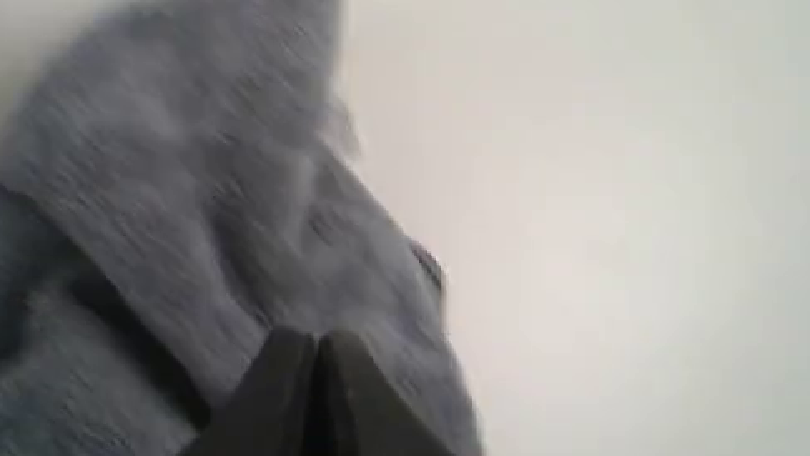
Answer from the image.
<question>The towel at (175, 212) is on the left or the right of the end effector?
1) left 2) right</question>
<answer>1</answer>
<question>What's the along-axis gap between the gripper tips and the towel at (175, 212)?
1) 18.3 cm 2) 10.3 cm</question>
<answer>2</answer>
